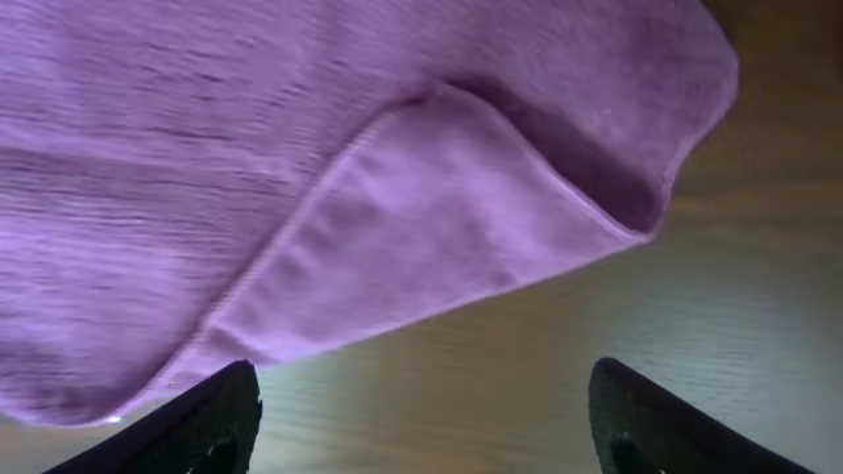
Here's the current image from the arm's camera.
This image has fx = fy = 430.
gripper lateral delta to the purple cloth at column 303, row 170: 0.047 m to the left.
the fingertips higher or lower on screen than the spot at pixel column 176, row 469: Higher.
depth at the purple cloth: 0.173 m.
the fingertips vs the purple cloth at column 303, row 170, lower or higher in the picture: Lower.
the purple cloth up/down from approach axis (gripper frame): 0.023 m up.
